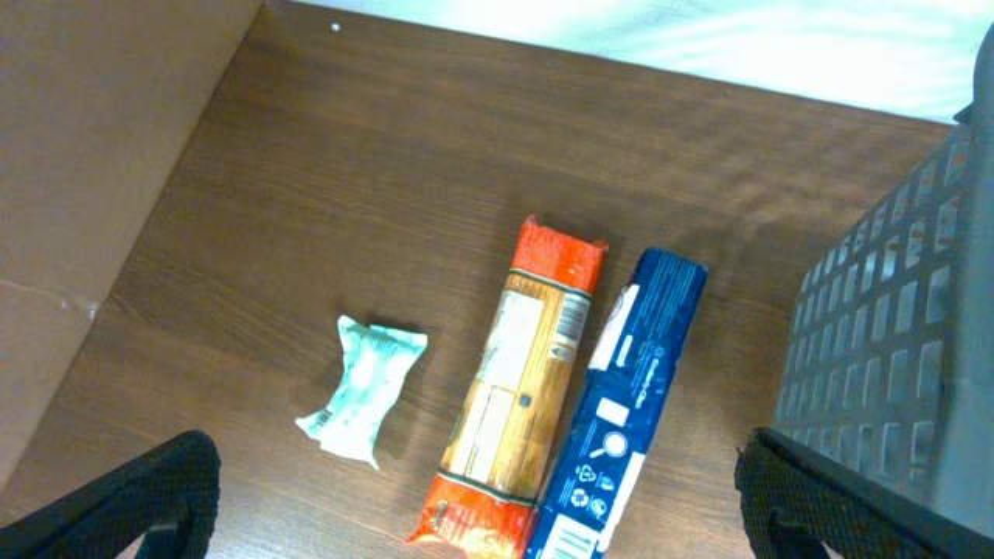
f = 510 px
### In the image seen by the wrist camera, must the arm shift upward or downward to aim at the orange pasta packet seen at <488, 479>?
down

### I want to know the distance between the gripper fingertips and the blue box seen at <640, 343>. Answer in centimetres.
around 31.5 centimeters

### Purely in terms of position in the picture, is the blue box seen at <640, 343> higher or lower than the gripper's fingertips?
higher

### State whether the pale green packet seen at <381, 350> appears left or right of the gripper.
left

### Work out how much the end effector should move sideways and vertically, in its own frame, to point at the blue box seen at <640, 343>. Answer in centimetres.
11.0 centimeters right, then 14.4 centimeters down

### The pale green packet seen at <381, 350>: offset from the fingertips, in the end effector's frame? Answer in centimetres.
10.4 centimeters left, then 18.1 centimeters down, then 30.5 centimeters forward

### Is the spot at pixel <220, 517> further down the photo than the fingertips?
yes

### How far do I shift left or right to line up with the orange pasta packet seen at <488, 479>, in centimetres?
0.8 centimeters left

